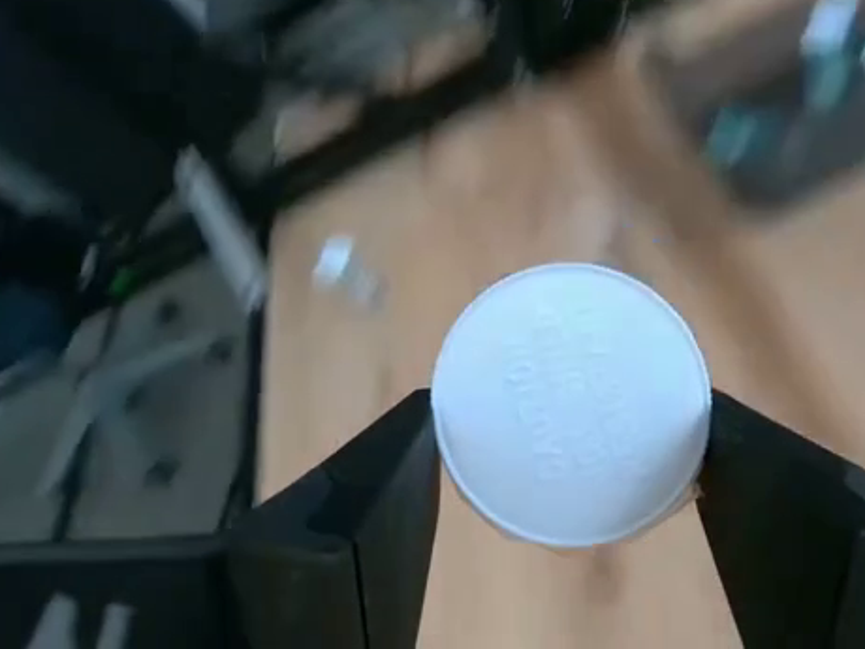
**Do you know how wide the orange bottle located at (572, 403) is? Reply in plain English.**
Maybe 4.4 cm.

